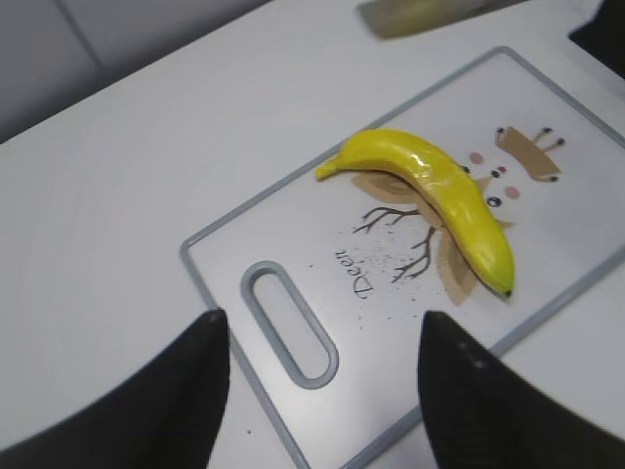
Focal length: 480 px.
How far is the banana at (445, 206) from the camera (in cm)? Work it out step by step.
Actual span ~ 15.9 cm
Edge pixels: (345, 142), (510, 247)
Span in the image = sqrt((510 - 345)**2 + (247 - 142)**2) = 196 px
Distance from the camera = focal length * actual span / span in the image = 480 * 15.9 / 196 = 38.9 cm
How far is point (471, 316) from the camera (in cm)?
36.5
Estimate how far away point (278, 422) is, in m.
0.35
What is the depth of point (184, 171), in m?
0.46
